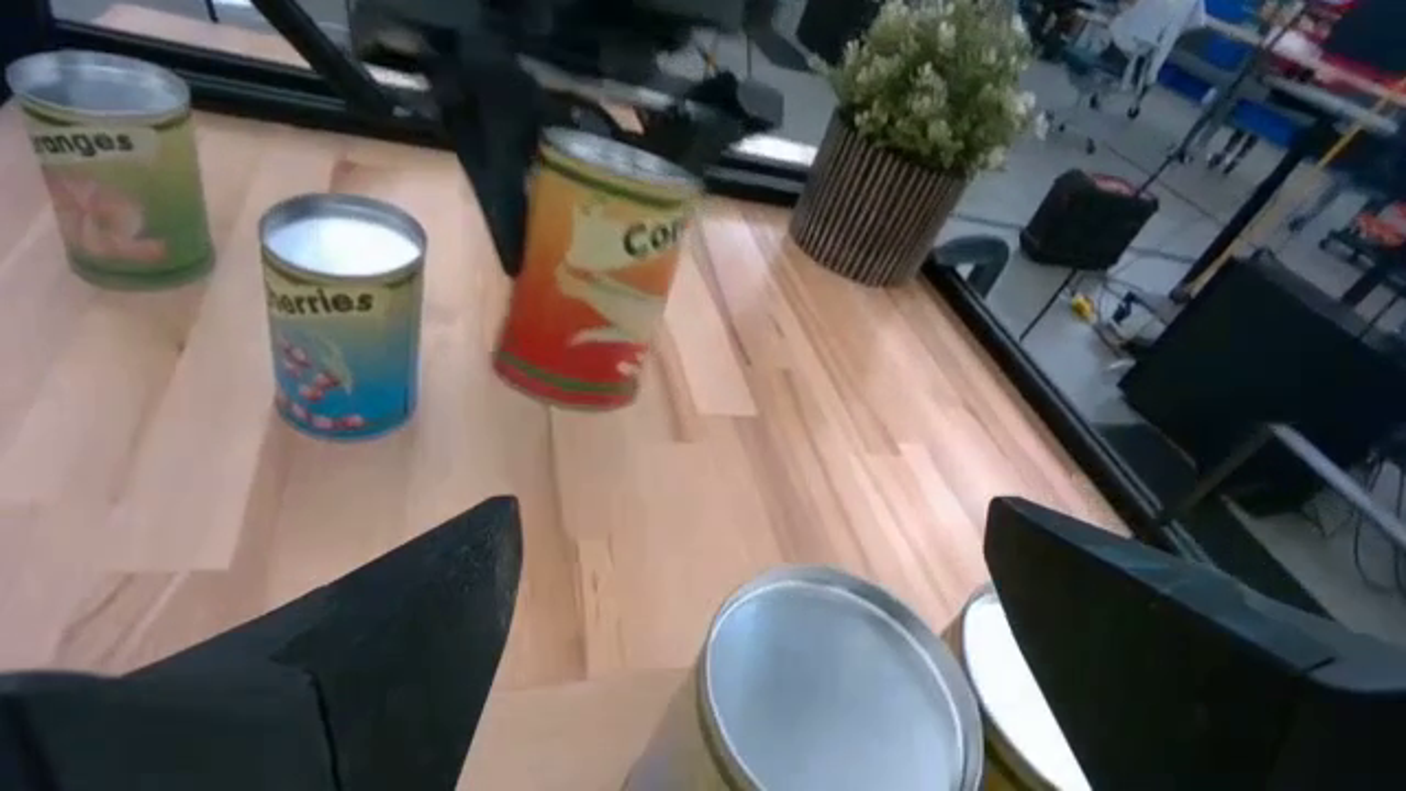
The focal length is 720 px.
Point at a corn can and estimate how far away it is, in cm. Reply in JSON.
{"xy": [1013, 693], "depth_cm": 18.0}
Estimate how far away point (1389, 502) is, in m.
2.23
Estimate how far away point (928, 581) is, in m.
0.40
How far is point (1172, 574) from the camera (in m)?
0.08
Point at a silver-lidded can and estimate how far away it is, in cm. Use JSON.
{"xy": [343, 242], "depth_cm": 30.5}
